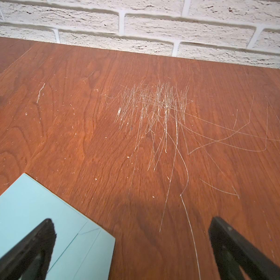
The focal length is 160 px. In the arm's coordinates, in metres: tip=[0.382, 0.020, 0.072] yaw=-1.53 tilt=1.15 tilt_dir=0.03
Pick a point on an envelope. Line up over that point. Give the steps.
Envelope: at (14, 218)
Spot straight below the gripper: (128, 243)
Error right in the image ≈ -0.113 m
Error up in the image ≈ 0.021 m
Image right, in the arm's axes = (cos(yaw), sin(yaw)) = (cos(-1.53), sin(-1.53)) = (0.041, -0.999)
Image up, in the arm's axes = (-sin(yaw), cos(yaw)) = (0.999, 0.041)
Move = error right × image right + error up × image up = -0.113 × (0.041, -0.999) + 0.021 × (0.999, 0.041) = (0.016, 0.114) m
New position = tip + move = (0.382, 0.020) + (0.016, 0.114) = (0.398, 0.134) m
Distance to move = √(0.016² + 0.114²) = 0.115 m
Lined up before moving (within 0.02 m)? 0.115 ≥ 0.02, so no
